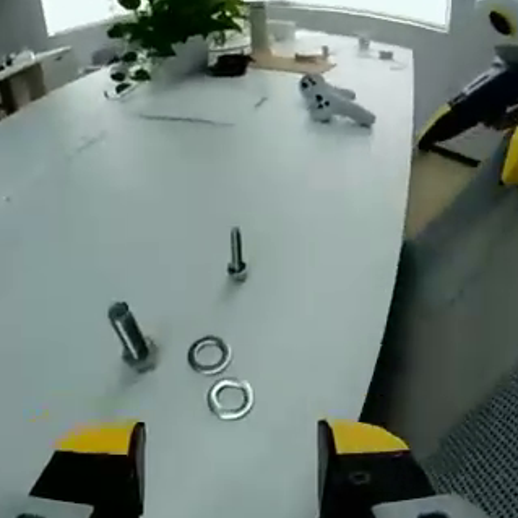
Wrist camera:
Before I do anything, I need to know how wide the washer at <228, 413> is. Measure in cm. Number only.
3.4
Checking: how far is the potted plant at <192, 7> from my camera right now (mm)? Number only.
730
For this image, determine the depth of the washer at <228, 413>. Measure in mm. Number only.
248
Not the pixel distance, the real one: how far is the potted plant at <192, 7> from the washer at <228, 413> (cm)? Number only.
96.3
